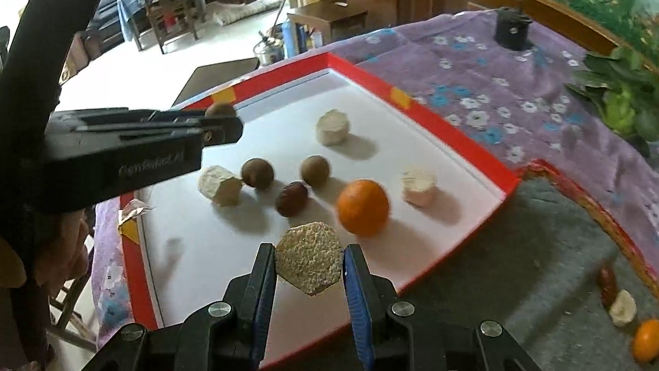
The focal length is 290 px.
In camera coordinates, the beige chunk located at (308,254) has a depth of 4.7 inches.
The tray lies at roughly 8.0 inches from the camera.
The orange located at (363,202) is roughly 1.3 inches across.
